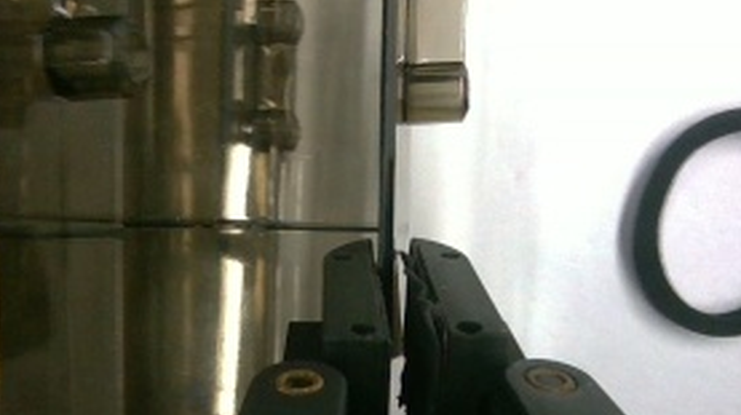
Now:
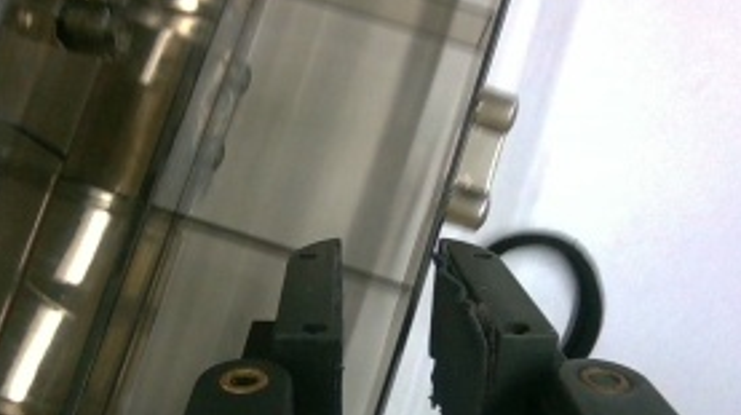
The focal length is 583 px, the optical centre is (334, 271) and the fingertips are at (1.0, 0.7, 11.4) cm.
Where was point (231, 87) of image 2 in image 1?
[279, 39]
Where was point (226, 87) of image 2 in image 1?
[271, 42]
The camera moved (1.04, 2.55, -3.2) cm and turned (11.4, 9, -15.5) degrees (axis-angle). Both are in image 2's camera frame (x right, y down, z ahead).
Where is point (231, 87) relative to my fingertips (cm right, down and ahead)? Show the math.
Match in image 1: (279, 39)
Lens distortion: small
Without the rotation = (279, 39) rotated by (-11.4, -9, 15.5) degrees = (238, 143)
Disparity in y = 143 - 87 = 56 px
Pixels from centre = 143 - 271 = -128 px
Depth = (focal length * move down - pixels from centre * move ahead) / disparity = (583 * 2.55 - (-128) * (-3.2)) / 56 = (1486.65 - 409.6) / 56 = 1077.05 / 56 = 19.2 cm
Right of the camera = (x - centre x) * depth / focal length = (231 - 334) * 19.2 / 583 = -3.4 cm
Down from the camera = (y - centre y) * depth / focal length = (87 - 271) * 19.2 / 583 = -6.1 cm
Offset = (right, down, depth) - fingertips = (-3.4, -6.1, 19.2) - (1.0, 0.7, 11.4) = (-4.4, -6.8, 7.8) cm
If I closed now, would that point be between the fingertips? no
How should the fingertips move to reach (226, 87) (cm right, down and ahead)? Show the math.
Match in image 1: (271, 42)
Lens distortion: small
Without the rotation = (271, 42) rotated by (-11.4, -9, 15.5) degrees = (230, 143)
Disparity in y = 143 - 87 = 56 px
Pixels from centre = 143 - 271 = -128 px
Depth = (focal length * move down - pixels from centre * move ahead) / disparity = (583 * 2.55 - (-128) * (-3.2)) / 56 = (1486.65 - 409.6) / 56 = 1077.05 / 56 = 19.2 cm
Right of the camera = (x - centre x) * depth / focal length = (226 - 334) * 19.2 / 583 = -3.6 cm
Down from the camera = (y - centre y) * depth / focal length = (87 - 271) * 19.2 / 583 = -6.1 cm
Offset = (right, down, depth) - fingertips = (-3.6, -6.1, 19.2) - (1.0, 0.7, 11.4) = (-4.6, -6.8, 7.8) cm
If I closed now, would that point be between the fingertips? no
